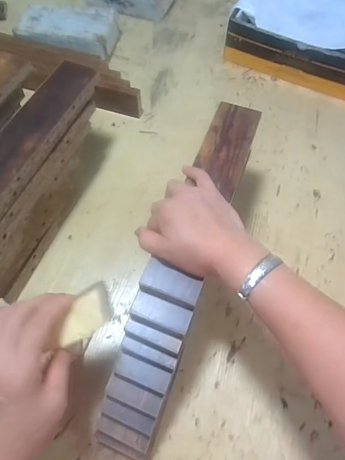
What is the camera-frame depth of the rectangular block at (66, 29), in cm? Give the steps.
Opposite edges: (23, 12), (120, 37)
Real span across the line of sight: about 21.8 cm
Apparent span = sqrt((120 - 23)^2 + (37 - 12)^2) = 100 px
Focal length: about 350 px
Distance from the camera = focal length * real span / apparent span = 350 * 21.8 / 100 = 76.3 cm
